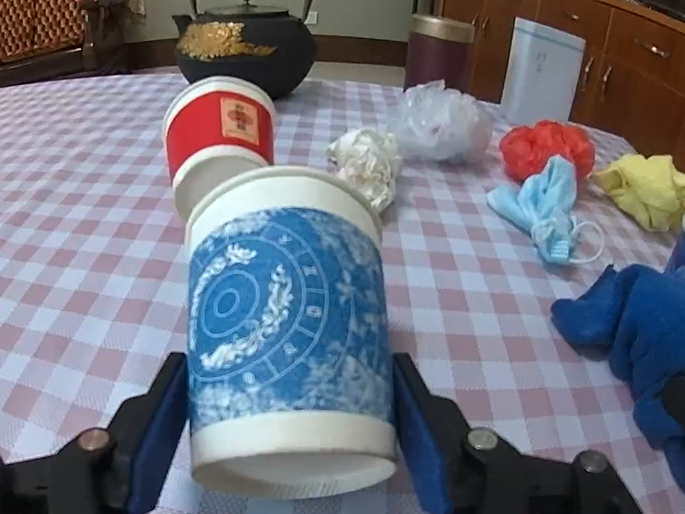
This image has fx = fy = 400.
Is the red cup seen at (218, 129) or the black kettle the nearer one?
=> the red cup
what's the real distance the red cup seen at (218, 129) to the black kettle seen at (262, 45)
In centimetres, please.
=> roughly 18 cm
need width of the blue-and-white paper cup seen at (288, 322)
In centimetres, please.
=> roughly 5 cm
